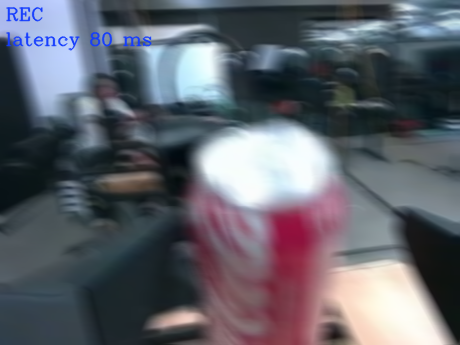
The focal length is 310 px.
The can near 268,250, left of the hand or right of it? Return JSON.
{"answer": "left"}
